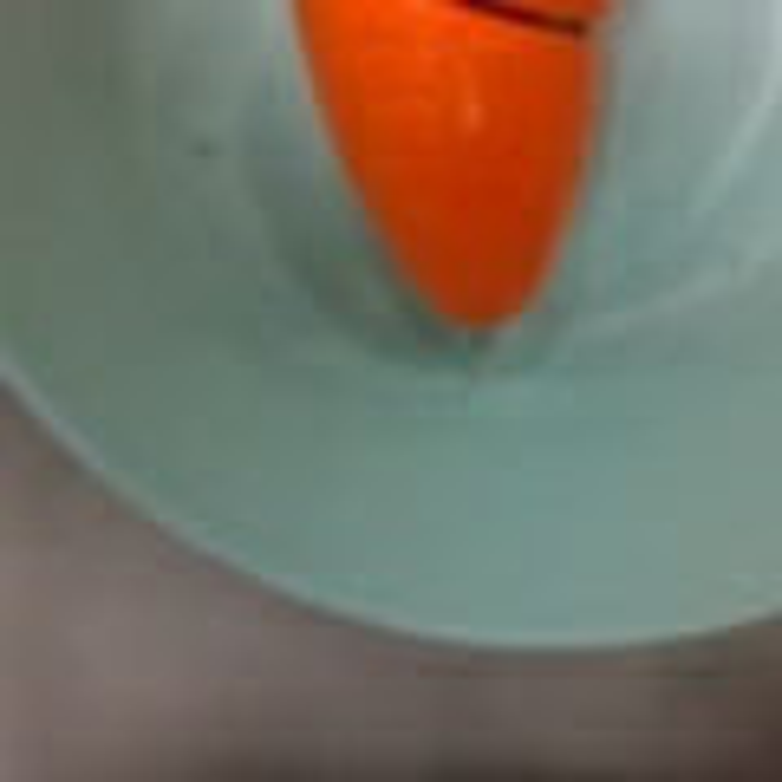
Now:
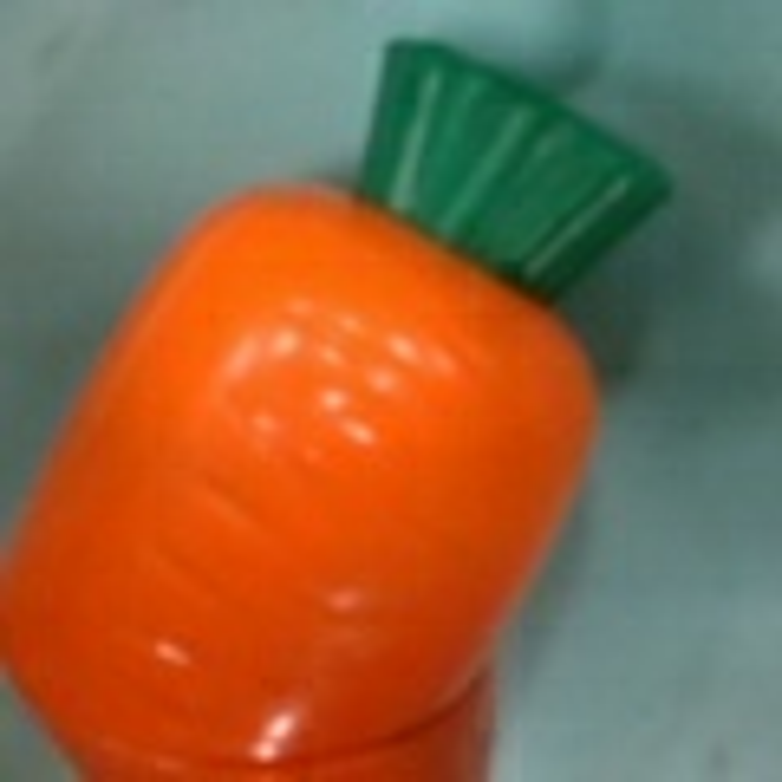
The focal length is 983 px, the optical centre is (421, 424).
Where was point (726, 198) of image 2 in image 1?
out of view
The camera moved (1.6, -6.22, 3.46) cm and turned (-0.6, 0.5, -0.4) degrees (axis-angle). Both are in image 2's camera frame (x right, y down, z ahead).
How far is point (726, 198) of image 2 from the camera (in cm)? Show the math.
In image 1: out of view, so can't triangulate
Estimated depth ≈ 9.1 cm
